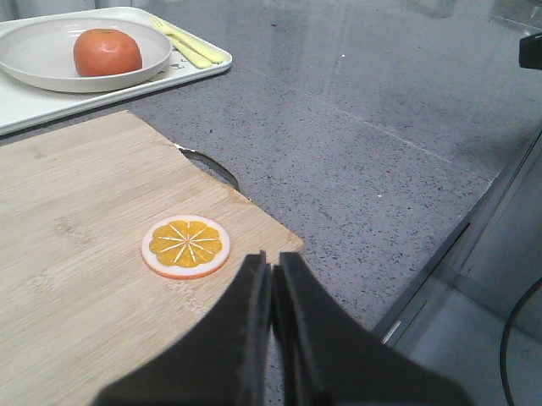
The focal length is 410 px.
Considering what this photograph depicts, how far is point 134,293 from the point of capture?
25.3 cm

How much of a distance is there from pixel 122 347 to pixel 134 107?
298 mm

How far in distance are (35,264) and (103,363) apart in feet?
0.282

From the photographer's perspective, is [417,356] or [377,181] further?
[417,356]

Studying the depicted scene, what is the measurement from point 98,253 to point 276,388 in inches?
5.59

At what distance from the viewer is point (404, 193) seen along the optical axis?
15.22 inches

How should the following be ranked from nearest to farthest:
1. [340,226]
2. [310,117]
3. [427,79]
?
[340,226], [310,117], [427,79]

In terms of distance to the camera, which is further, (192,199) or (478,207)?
(478,207)

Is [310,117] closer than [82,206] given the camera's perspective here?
No

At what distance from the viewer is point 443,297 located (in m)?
1.389

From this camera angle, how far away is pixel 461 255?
1.290 meters

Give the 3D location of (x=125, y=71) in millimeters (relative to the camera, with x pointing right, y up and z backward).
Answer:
(-158, 122, -452)

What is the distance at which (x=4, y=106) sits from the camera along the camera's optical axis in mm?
424

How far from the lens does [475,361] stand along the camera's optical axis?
1.222 meters

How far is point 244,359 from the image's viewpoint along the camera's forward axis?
2.65 inches

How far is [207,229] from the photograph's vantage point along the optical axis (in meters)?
0.295

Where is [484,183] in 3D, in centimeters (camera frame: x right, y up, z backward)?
(21.2, 0.1, -41.5)

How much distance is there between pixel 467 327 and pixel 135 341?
1.330 meters

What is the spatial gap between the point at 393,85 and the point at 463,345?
100.8cm

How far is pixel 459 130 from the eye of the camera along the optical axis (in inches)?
19.55

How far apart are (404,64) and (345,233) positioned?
1.363 ft

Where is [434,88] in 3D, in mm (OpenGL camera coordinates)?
(230, 136, -590)

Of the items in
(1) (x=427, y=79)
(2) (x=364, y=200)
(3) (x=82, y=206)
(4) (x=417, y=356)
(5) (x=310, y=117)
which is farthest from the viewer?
(4) (x=417, y=356)
